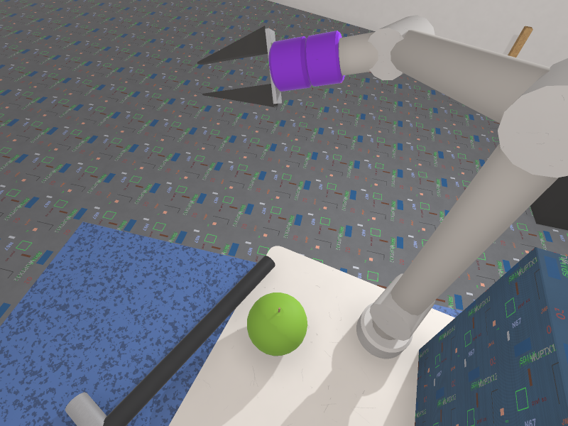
Who's closer to the camera, point <328, 190> or point <278, 379>? Answer in a sentence.
Answer:
Of point <328, 190> and point <278, 379>, the lower depth value goes to point <278, 379>.
What's the spatial distance between point <526, 283> and point <93, 402>? Answer in a sentence.
Answer:
Taking depth into account, point <526, 283> and point <93, 402> are 49 centimeters apart.
farther from camera: point <526, 283> or point <67, 406>? Answer in a sentence.
Answer:
Seen from the camera, of point <526, 283> and point <67, 406> the further one is point <67, 406>.
